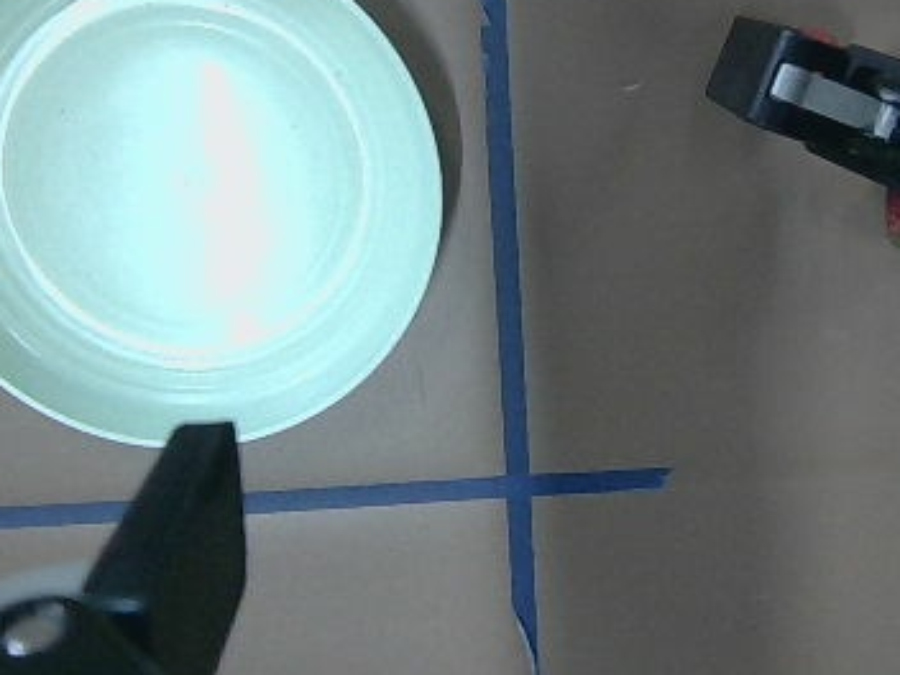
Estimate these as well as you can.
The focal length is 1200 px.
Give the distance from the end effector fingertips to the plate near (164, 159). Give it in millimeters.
324 millimeters
